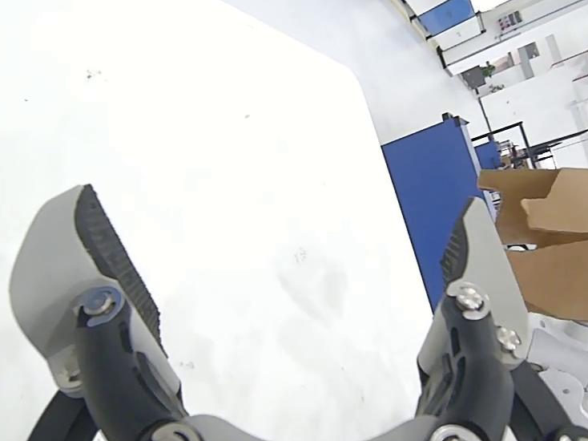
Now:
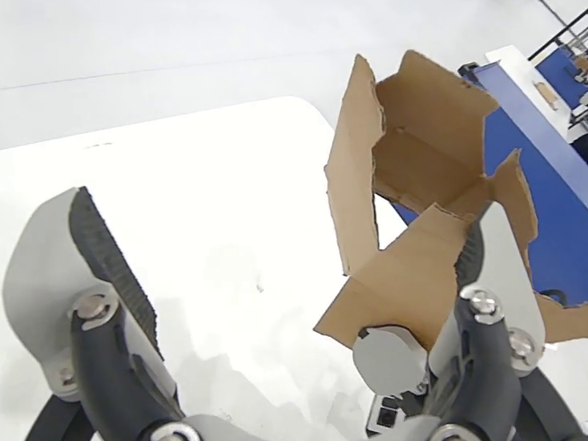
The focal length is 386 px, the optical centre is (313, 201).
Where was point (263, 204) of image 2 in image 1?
[329, 130]
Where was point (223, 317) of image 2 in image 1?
[304, 187]
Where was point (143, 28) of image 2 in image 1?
out of view
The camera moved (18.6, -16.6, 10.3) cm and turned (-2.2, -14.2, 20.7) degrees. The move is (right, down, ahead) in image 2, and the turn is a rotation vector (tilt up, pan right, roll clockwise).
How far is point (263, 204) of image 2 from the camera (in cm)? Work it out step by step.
In image 1: (329, 130)
Lens distortion: small
Corrected for the turn = (329, 130) rotated by (2.2, 14.2, -20.7) degrees = (396, 93)
Disparity in x = 396 − 263 = 133 px
Pixels from centre = 396 − 313 = 83 px
Depth = (focal length × move right − pixels from centre × move ahead) ÷ disparity = (386 × 18.6 − 83 × 10.3) ÷ 133 = (7179.6 − 854.9) ÷ 133 = 6324.7 ÷ 133 = 47.6 cm
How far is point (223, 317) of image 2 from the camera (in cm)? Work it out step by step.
In image 1: (304, 187)
Lens distortion: small
Corrected for the turn = (304, 187) rotated by (2.2, 14.2, -20.7) degrees = (392, 159)
Disparity in x = 392 − 223 = 169 px
Pixels from centre = 392 − 313 = 79 px
Depth = (focal length × move right − pixels from centre × move ahead) ÷ disparity = (386 × 18.6 − 79 × 10.3) ÷ 169 = (7179.6 − 813.7) ÷ 169 = 6365.9 ÷ 169 = 37.7 cm
